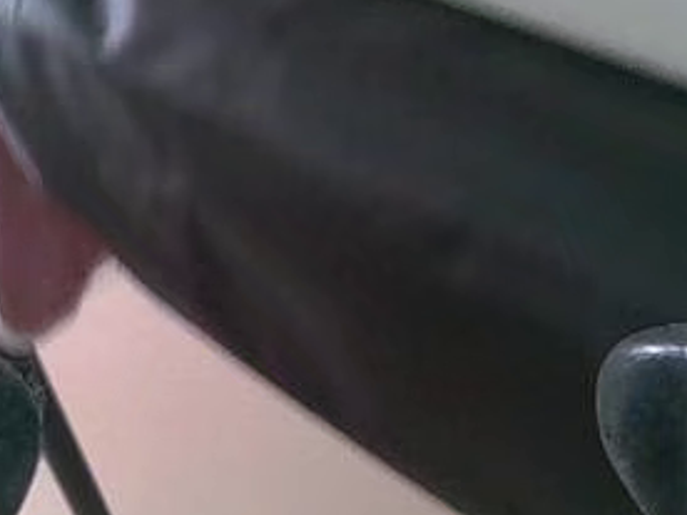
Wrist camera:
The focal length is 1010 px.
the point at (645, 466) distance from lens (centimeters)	9.9
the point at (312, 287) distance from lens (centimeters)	24.4
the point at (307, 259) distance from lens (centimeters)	24.3
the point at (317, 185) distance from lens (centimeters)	24.5
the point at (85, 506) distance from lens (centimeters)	85.3
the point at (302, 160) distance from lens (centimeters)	24.9
